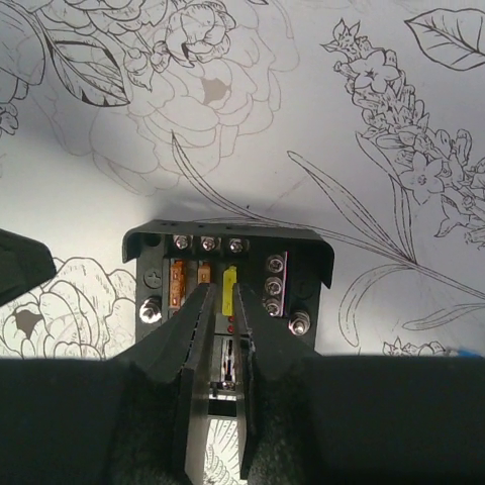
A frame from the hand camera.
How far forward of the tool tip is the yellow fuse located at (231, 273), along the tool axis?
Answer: 1.8 centimetres
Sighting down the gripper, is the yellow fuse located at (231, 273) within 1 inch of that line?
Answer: yes
